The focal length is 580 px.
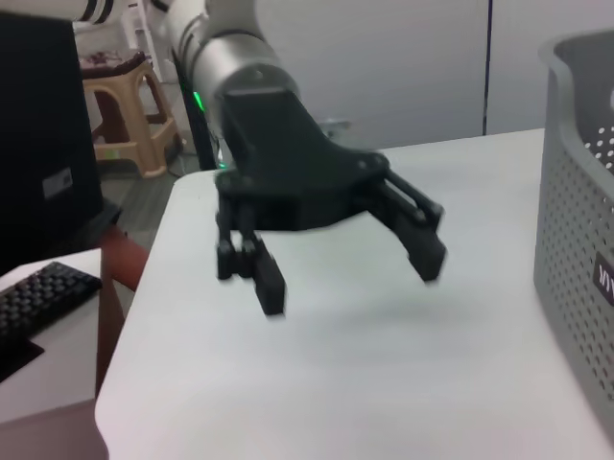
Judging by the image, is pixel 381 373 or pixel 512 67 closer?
pixel 381 373

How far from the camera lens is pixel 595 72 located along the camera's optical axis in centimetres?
41.5

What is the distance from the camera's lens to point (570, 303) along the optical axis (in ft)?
1.23

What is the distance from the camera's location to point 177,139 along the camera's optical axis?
257.1 centimetres

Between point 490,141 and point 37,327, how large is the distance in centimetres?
68.0

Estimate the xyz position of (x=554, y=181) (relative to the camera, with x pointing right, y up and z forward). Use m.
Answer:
(0.157, 0.034, 0.382)

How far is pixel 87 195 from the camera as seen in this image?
0.91 metres

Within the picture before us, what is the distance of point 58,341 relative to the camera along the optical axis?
835 millimetres

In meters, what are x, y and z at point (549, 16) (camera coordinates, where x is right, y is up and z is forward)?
(0.292, 0.268, 0.726)

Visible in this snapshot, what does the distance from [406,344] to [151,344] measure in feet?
0.67

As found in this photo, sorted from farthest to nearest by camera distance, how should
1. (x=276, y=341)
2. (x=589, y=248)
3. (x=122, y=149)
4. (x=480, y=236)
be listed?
(x=122, y=149) → (x=480, y=236) → (x=276, y=341) → (x=589, y=248)

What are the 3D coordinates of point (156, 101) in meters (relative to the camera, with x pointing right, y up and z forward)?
(-0.662, 0.563, 2.484)

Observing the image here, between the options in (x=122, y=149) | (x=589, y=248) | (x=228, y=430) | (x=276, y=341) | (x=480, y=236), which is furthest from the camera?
(x=122, y=149)

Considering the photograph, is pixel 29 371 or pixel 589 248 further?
pixel 29 371

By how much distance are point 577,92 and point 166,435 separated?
373 mm

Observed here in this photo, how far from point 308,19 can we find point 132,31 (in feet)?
8.71

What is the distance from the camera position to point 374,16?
0.74 meters

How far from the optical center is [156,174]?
7.911 ft

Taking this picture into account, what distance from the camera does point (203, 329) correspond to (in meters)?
0.48

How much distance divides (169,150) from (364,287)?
2.15 m

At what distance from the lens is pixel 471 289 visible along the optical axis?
48.0 cm

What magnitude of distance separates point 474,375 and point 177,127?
2.32 meters

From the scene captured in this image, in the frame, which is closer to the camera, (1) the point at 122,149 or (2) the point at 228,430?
(2) the point at 228,430
